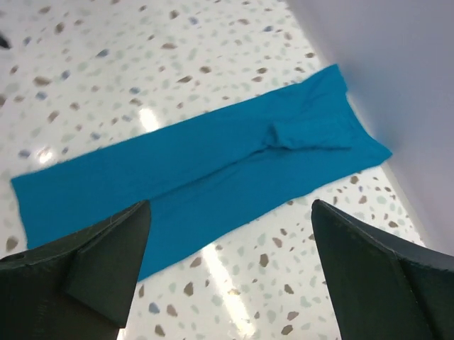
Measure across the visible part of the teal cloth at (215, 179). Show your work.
True size: about 60.6 cm
Opposite edges: (28, 246), (362, 128)
Size in pixels = sqrt((362 - 28)^2 + (246 - 128)^2) = 354 px
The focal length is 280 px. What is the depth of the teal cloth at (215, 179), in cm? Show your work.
Distance from the camera = focal length * true size / size in pixels = 280 * 60.6 / 354 = 47.9 cm
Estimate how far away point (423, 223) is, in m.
0.536
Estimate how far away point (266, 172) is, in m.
0.493
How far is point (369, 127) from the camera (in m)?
0.565
